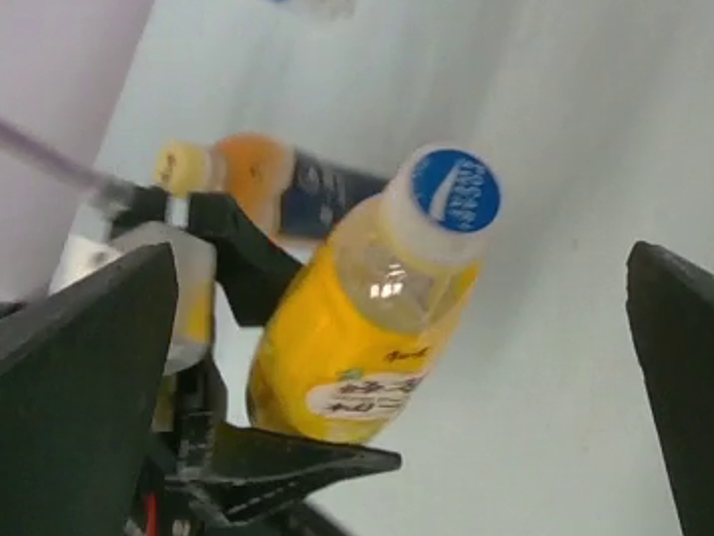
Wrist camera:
Which way should the yellow cap at pixel (179, 169) slide to get farther from the centre of the photo, right or left?
Left
If the gripper moves left in the camera's view, relative to the yellow cap at pixel (179, 169) is it heading toward it or away from it?
Toward it
